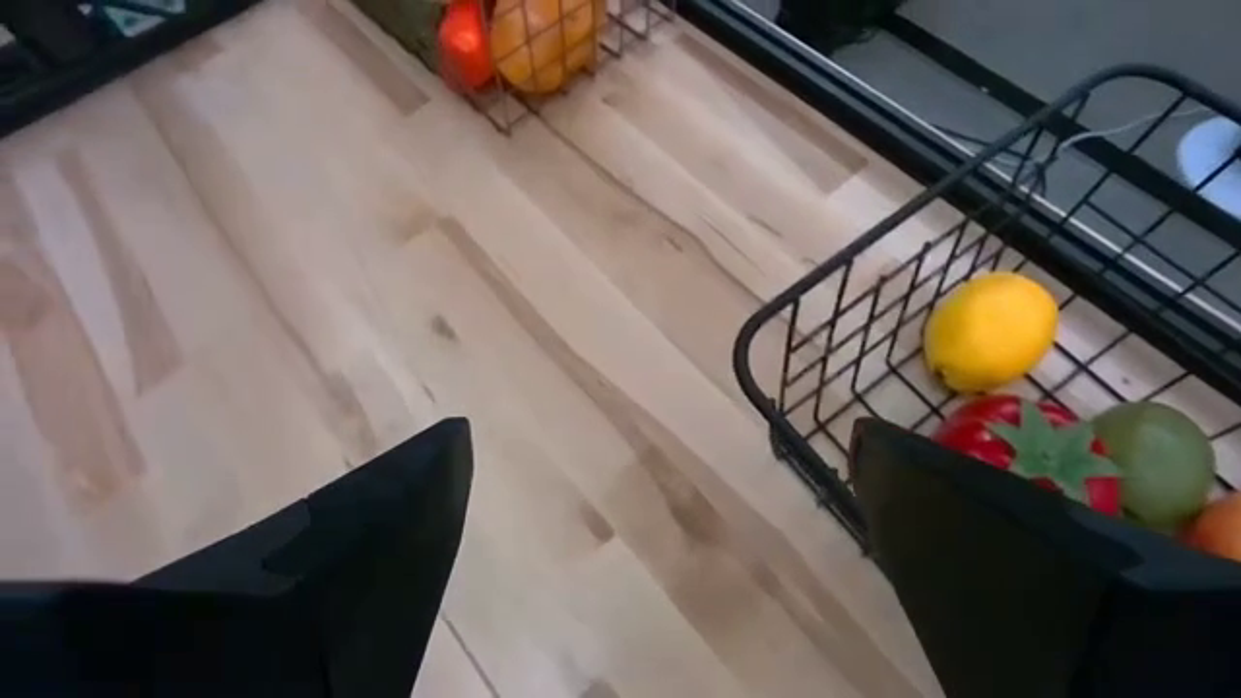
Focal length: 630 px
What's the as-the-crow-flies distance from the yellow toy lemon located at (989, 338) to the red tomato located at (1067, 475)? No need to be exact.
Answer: 7 centimeters
